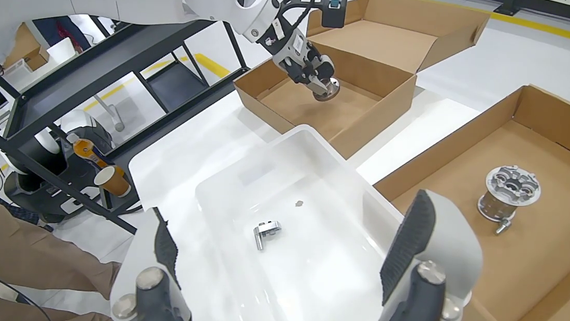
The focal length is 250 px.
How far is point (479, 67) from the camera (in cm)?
133.9
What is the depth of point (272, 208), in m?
0.411
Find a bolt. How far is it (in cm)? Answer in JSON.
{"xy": [503, 226], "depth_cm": 30.5}
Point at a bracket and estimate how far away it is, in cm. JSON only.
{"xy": [266, 232], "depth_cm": 38.2}
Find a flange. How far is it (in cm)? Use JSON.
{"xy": [329, 92], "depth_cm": 50.2}
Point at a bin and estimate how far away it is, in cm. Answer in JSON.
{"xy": [371, 194], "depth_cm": 28.8}
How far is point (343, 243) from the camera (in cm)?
35.1
